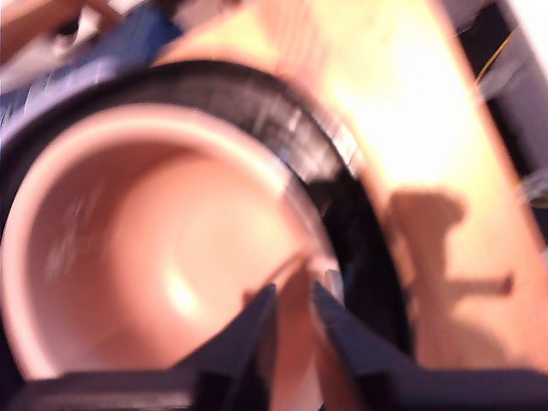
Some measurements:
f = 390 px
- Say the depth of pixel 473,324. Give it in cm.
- around 31.7 cm
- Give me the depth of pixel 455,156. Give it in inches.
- around 12.2 in
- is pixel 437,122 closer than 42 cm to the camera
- yep
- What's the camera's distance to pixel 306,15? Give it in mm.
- around 337 mm
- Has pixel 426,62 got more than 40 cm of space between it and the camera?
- nope
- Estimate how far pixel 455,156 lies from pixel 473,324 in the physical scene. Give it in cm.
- around 13.8 cm
